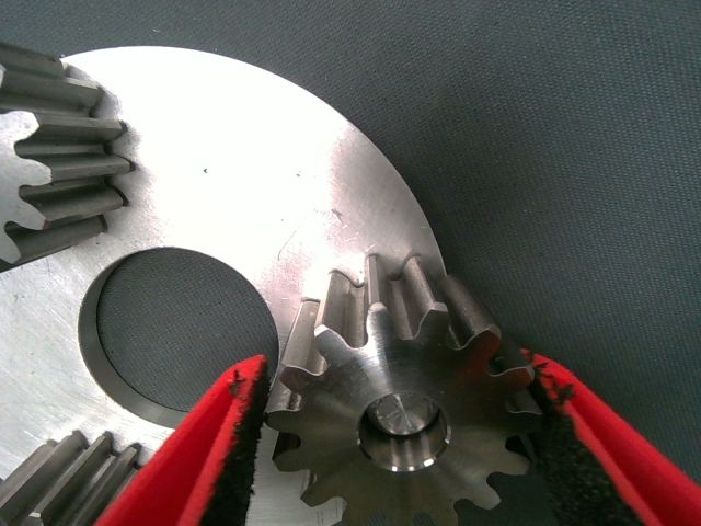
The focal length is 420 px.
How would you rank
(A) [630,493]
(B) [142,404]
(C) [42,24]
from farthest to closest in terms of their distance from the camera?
(B) [142,404] → (C) [42,24] → (A) [630,493]

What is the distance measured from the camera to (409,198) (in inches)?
3.85

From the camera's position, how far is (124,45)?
0.092 m

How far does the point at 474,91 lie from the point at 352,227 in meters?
0.043

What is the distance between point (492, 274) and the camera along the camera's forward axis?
109 mm

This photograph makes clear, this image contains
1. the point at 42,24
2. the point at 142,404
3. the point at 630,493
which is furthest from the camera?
the point at 142,404

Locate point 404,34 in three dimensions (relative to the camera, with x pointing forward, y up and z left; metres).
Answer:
(0.094, 0.050, -0.011)

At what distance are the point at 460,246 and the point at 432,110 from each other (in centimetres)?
3.4

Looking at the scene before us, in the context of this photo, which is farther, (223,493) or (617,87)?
(617,87)

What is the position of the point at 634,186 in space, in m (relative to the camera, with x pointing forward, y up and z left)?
(0.105, 0.018, -0.070)

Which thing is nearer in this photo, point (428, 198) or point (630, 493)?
point (630, 493)

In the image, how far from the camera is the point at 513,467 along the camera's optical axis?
8.0 cm

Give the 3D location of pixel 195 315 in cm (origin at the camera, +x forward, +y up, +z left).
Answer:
(11.1, -1.5, 4.3)

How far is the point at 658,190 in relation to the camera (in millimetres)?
105

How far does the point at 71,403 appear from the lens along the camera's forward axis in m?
0.111

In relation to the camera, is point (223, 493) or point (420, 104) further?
point (420, 104)

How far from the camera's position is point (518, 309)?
0.366 feet

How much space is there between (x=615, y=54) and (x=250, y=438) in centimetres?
11.4

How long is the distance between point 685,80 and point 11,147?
0.141 metres

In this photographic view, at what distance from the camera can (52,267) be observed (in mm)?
100

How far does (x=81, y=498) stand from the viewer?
101mm

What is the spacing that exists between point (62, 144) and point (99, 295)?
0.145 feet

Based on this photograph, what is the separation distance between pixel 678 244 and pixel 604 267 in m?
0.020
